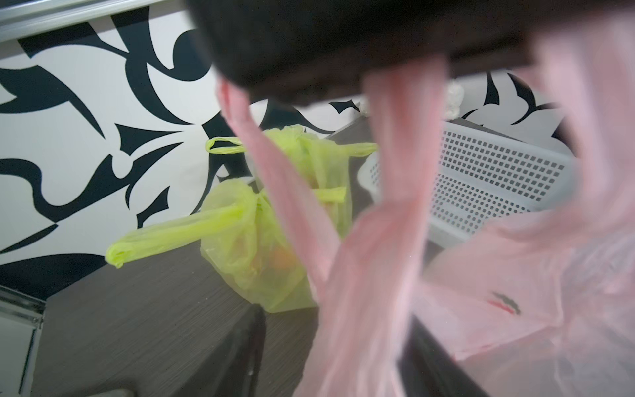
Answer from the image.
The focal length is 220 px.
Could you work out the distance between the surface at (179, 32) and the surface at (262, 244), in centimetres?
I'd say 42.0 centimetres.
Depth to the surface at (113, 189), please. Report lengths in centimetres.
I'd say 47.4 centimetres.
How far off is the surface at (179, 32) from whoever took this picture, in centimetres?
The surface at (179, 32) sits about 42.5 centimetres away.
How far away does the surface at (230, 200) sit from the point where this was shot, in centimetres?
Looks like 30.2 centimetres.
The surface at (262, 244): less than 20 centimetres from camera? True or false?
false
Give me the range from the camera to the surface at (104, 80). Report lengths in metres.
The surface at (104, 80) sits about 0.393 metres away.
